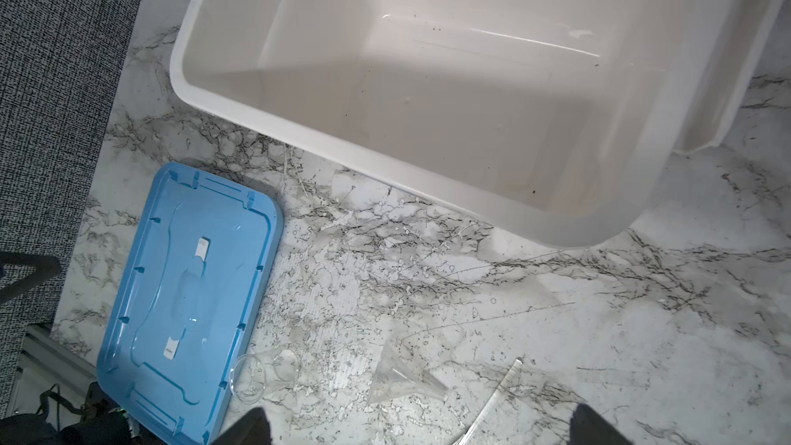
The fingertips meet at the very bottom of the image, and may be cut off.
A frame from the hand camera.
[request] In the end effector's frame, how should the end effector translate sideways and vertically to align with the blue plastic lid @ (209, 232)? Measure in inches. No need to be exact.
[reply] 11 inches to the left, 3 inches down
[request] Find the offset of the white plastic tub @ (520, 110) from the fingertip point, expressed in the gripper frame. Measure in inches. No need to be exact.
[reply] 5 inches to the right, 3 inches up, 11 inches forward
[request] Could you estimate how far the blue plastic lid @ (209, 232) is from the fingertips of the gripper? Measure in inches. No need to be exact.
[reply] approx. 17 inches
